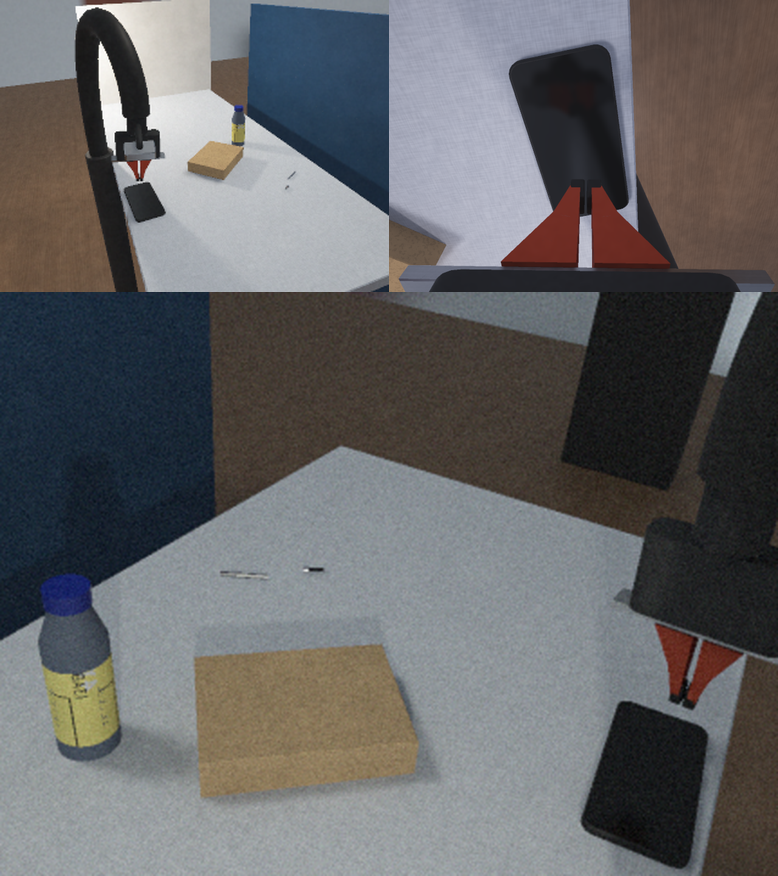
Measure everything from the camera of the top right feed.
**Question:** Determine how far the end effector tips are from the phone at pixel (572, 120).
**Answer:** 0.068 m

